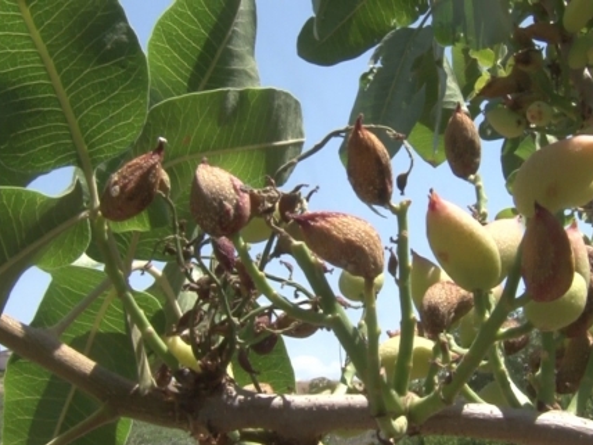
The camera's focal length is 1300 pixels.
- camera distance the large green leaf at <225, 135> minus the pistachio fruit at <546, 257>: 6.7cm
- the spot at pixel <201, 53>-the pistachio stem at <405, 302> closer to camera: The pistachio stem at <405, 302>
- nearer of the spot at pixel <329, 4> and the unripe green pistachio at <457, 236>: The unripe green pistachio at <457, 236>
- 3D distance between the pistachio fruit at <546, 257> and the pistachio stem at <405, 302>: 3.2cm
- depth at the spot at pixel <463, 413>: 27.1cm
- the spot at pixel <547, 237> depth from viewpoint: 25.0cm
